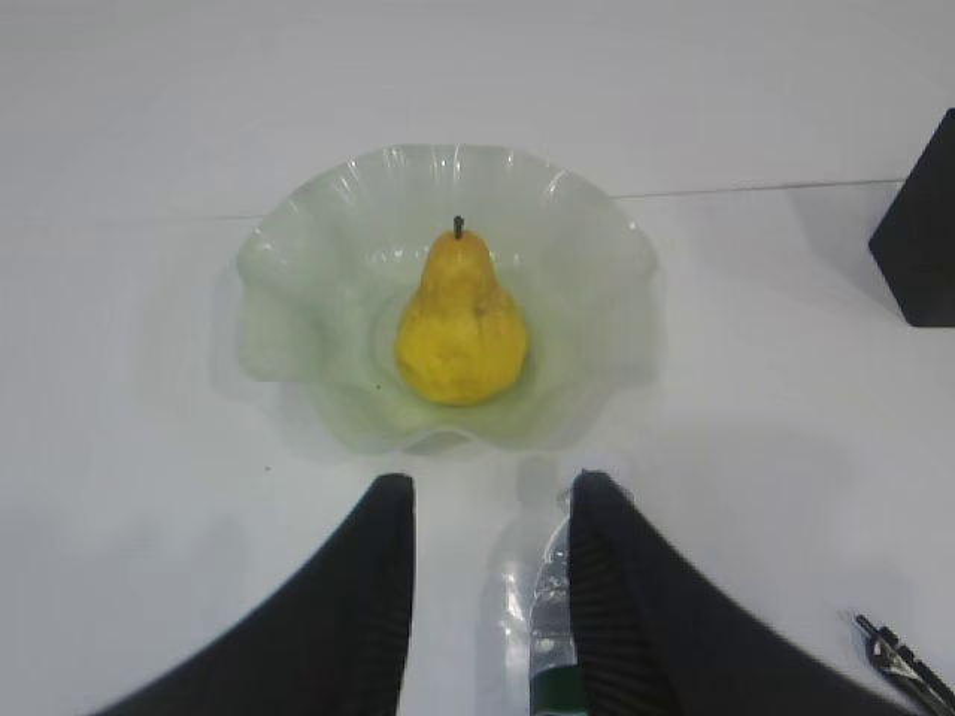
How much jaw opening does the pear require? I need it in centimetres.
Answer: Roughly 6 centimetres.
